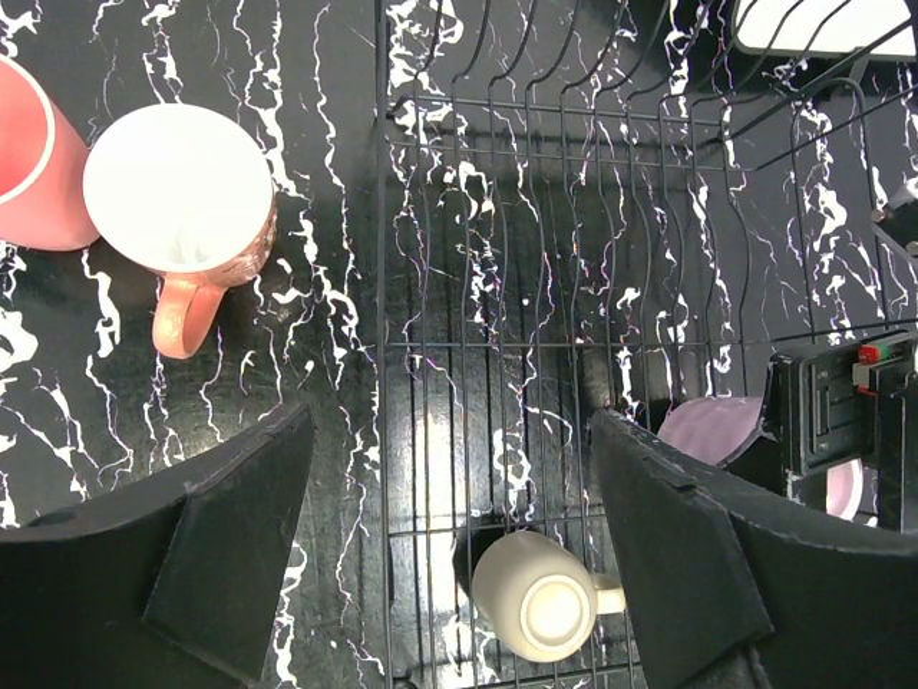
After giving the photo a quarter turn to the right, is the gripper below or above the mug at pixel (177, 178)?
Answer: below
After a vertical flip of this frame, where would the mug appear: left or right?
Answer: left
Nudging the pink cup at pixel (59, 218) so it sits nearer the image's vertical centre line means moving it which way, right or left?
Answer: right
